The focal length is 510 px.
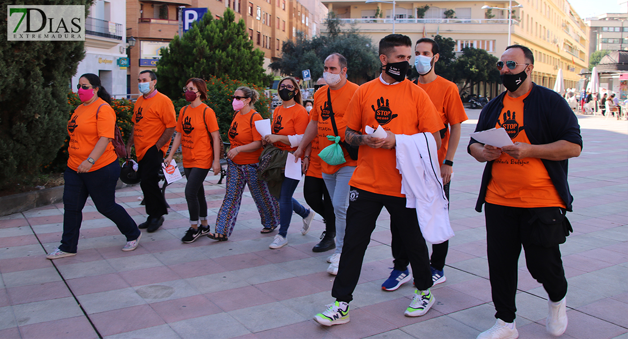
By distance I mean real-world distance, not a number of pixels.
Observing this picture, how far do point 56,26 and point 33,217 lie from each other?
106 inches

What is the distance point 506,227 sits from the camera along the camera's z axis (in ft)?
10.8

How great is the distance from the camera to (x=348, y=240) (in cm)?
357

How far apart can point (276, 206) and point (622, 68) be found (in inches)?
1499

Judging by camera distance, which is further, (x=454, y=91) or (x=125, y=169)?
(x=125, y=169)

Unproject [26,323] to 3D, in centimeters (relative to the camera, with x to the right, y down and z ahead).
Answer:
(-204, 109, 360)

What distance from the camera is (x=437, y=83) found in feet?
13.7

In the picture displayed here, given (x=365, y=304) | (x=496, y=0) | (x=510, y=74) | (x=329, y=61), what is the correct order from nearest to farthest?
(x=510, y=74) → (x=365, y=304) → (x=329, y=61) → (x=496, y=0)

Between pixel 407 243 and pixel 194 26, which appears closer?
pixel 407 243

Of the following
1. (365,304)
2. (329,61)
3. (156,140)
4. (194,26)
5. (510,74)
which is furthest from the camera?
(194,26)

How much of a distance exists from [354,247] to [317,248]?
1.90 metres

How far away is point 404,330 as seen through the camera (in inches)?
139

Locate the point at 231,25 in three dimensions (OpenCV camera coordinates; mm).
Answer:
(-3376, -5929, 20844)

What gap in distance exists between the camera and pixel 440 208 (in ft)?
11.5

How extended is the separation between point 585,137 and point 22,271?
20679mm

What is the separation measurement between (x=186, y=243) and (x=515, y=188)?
3.75 meters

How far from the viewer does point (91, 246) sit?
555 cm

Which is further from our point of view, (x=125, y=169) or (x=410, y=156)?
(x=125, y=169)

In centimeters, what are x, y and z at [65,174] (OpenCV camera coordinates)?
(-249, 5, 508)

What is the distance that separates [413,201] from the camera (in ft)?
11.3

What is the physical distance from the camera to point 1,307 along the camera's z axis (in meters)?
3.86

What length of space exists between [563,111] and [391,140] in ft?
3.53

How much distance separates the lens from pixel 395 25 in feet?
201
